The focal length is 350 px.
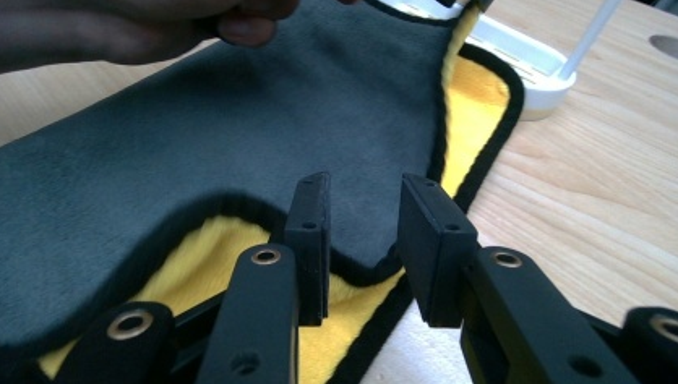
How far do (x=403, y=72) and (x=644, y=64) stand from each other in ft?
0.791

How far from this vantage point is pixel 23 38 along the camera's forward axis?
0.410 feet

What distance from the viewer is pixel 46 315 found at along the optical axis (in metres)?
0.127

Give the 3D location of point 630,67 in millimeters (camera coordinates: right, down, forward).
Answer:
(250, -108, 303)

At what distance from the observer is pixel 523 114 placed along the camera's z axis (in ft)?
0.776

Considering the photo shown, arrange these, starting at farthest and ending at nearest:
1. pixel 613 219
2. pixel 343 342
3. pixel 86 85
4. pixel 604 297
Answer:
pixel 86 85, pixel 613 219, pixel 604 297, pixel 343 342

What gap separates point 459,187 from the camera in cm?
19.4

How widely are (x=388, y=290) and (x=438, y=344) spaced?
1.13 inches

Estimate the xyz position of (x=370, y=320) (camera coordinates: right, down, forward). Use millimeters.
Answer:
(13, 52, 144)

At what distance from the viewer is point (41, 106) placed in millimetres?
204

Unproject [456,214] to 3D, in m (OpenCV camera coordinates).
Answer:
(0.028, 0.005, 0.084)

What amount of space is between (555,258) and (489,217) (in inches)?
1.43

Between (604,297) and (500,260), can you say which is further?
(604,297)

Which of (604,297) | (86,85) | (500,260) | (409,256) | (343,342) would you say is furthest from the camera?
(86,85)

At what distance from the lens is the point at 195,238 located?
0.155 meters

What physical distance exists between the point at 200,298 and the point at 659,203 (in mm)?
253

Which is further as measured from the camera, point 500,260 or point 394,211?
point 394,211

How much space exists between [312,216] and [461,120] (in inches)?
6.98

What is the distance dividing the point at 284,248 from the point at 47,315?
11.3 cm

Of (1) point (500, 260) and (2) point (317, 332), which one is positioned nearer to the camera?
(1) point (500, 260)

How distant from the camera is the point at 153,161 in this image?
0.570 feet

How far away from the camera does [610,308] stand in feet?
0.529

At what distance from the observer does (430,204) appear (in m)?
0.090
